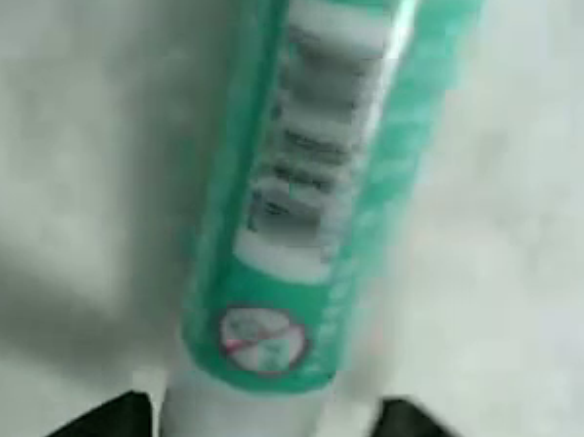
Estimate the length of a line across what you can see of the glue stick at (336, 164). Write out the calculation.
Actual size ~ 2.0 cm
Edge pixels: (221, 141), (413, 180)
Size in the image = sqrt((413 - 221)**2 + (180 - 141)**2) = 196 px
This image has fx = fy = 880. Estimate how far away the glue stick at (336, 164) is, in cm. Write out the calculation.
Distance = focal length * actual size / size in the image = 880 * 2.0 / 196 = 9.0 cm
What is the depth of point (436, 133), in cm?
10.1
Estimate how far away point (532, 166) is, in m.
0.103
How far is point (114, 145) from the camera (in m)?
0.103
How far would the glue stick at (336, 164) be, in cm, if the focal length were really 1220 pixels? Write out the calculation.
Distance = focal length * actual size / size in the image = 1220 * 2.0 / 196 = 12.4 cm
